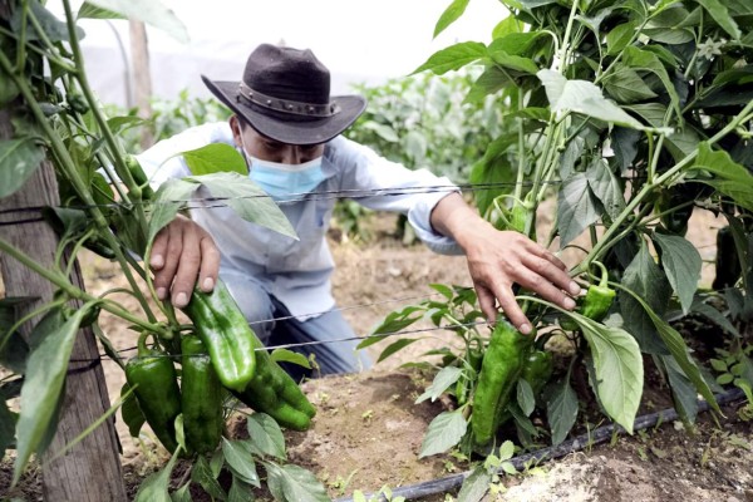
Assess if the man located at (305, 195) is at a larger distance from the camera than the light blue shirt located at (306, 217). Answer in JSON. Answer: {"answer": false}
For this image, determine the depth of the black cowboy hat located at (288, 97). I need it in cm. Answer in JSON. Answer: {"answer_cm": 180.9}
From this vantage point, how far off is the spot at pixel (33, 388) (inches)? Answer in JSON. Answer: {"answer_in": 45.5}
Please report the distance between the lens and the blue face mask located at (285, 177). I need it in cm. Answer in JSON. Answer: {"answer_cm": 185.2}
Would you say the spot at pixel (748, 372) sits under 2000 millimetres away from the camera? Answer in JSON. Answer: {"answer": true}
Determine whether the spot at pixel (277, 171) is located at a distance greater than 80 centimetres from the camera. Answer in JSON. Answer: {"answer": true}
